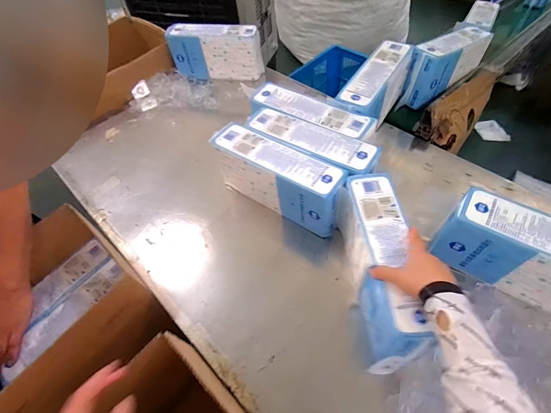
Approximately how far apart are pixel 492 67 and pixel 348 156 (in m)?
0.80

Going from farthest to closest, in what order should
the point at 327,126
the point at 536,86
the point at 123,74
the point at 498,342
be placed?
the point at 536,86 → the point at 123,74 → the point at 327,126 → the point at 498,342

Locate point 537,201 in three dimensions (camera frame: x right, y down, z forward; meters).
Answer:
(0.618, -0.012, 0.715)

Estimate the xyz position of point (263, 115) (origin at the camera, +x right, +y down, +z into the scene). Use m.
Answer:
(-0.030, -0.222, 0.738)

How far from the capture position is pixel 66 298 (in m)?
0.69

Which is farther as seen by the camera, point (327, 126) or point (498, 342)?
point (327, 126)

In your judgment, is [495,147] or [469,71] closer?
[469,71]

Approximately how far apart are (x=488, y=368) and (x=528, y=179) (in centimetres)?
109.0

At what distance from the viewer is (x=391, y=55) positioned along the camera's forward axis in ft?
2.69

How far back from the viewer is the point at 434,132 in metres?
0.85

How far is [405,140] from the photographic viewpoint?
1017 millimetres

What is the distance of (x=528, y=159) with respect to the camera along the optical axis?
2.01m

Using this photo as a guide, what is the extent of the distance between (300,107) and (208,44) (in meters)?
0.48

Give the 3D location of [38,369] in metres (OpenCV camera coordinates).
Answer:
(-0.404, 0.278, 0.516)

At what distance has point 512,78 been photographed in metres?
2.12

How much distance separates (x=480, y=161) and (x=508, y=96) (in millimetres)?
477

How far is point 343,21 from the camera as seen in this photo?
206.7 cm

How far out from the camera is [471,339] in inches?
14.23

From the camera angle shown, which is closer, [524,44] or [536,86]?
[524,44]

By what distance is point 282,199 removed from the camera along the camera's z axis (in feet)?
2.21

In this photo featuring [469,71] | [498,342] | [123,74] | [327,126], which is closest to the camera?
[498,342]

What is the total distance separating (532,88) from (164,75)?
7.680 feet

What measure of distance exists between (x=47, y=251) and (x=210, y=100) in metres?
0.65
